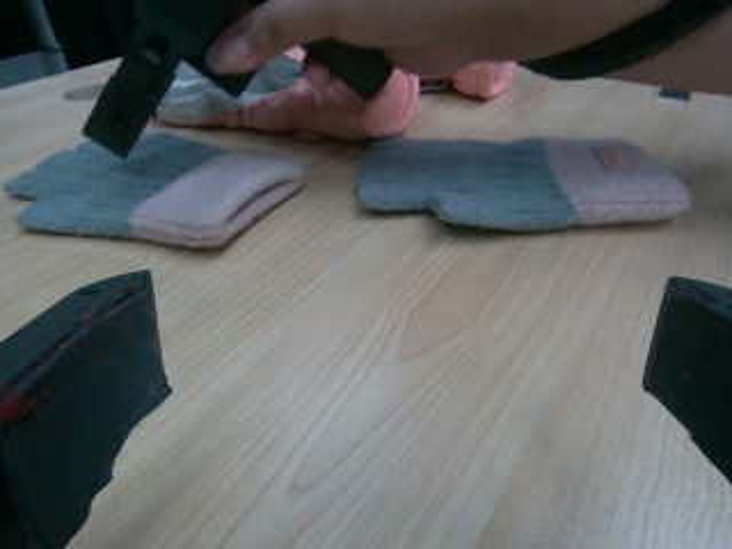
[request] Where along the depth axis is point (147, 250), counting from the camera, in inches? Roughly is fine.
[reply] 9 inches
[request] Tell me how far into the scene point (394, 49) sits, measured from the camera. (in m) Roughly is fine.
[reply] 0.24 meters
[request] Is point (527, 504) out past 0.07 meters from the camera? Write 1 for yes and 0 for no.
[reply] 1
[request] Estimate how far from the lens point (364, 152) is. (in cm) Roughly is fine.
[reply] 32 centimeters
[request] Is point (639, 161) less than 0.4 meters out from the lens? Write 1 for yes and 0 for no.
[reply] 1
